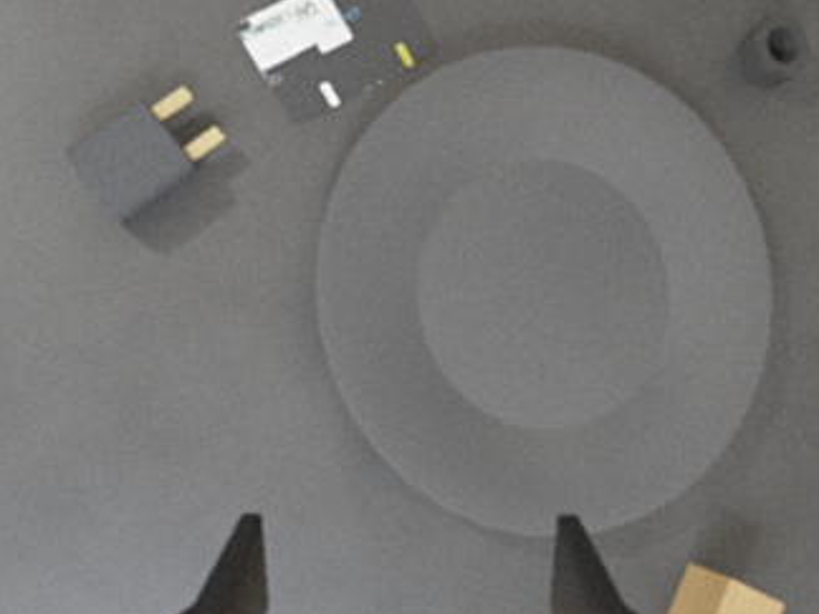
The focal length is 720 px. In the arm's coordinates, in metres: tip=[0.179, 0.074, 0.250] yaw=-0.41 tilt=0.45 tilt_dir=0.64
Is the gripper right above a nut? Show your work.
Nut: at (782, 46)
Where the gripper would land: (310, 467)
Offset right in the picture ≈ 0.263 m
Offset up in the picture ≈ 0.232 m
Picture right, in the arm's axes = (cos(yaw), sin(yaw)) = (cos(-0.41), sin(-0.41)) = (0.917, -0.399)
Picture up, in the arm's axes = (-sin(yaw), cos(yaw)) = (0.399, 0.917)
Move = offset right * picture right + offset up * picture up = 0.263 * (0.917, -0.399) + 0.232 * (0.399, 0.917) = (0.334, 0.108) m
New position = tip + move = (0.179, 0.074) + (0.334, 0.108) = (0.513, 0.182) m
Length of the move = sqrt(0.334^2 + 0.108^2) = 0.351 m
Lined up (within 0.02 m)? 0.351 >= 0.02, so no
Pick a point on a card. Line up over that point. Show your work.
Card: at (337, 39)
Where the gripper would land: (310, 467)
Offset right in the picture ≈ 0.011 m
Offset up in the picture ≈ 0.210 m
Picture right, in the arm's axes = (cos(yaw), sin(yaw)) = (cos(-0.41), sin(-0.41)) = (0.917, -0.399)
Picture up, in the arm's axes = (-sin(yaw), cos(yaw)) = (0.399, 0.917)
Move = offset right * picture right + offset up * picture up = 0.011 * (0.917, -0.399) + 0.210 * (0.399, 0.917) = (0.094, 0.188) m
New position = tip + move = (0.179, 0.074) + (0.094, 0.188) = (0.273, 0.262) m
Length of the move = sqrt(0.094^2 + 0.188^2) = 0.210 m
Lined up before the move (within 0.02 m)? 0.210 >= 0.02, so no
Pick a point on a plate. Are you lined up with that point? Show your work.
Plate: at (544, 289)
Where the gripper would land: (310, 467)
Offset right in the picture ≈ 0.120 m
Offset up in the picture ≈ 0.090 m
Picture right, in the arm's axes = (cos(yaw), sin(yaw)) = (cos(-0.41), sin(-0.41)) = (0.917, -0.399)
Picture up, in the arm's axes = (-sin(yaw), cos(yaw)) = (0.399, 0.917)
Move = offset right * picture right + offset up * picture up = 0.120 * (0.917, -0.399) + 0.090 * (0.399, 0.917) = (0.146, 0.035) m
New position = tip + move = (0.179, 0.074) + (0.146, 0.035) = (0.325, 0.109) m
Length of the move = sqrt(0.146^2 + 0.035^2) = 0.150 m
Lined up (within 0.02 m)? 0.150 >= 0.02, so no
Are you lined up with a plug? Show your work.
Plug: at (137, 157)
Where the gripper would land: (310, 467)
Offset right in the picture ≈ -0.079 m
Offset up in the picture ≈ 0.138 m
Picture right, in the arm's axes = (cos(yaw), sin(yaw)) = (cos(-0.41), sin(-0.41)) = (0.917, -0.399)
Picture up, in the arm's axes = (-sin(yaw), cos(yaw)) = (0.399, 0.917)
Move = offset right * picture right + offset up * picture up = -0.079 * (0.917, -0.399) + 0.138 * (0.399, 0.917) = (-0.017, 0.158) m
New position = tip + move = (0.179, 0.074) + (-0.017, 0.158) = (0.162, 0.232) m
Length of the move = sqrt((-0.017)^2 + 0.158^2) = 0.159 m
Lined up (within 0.02 m)? 0.159 >= 0.02, so no
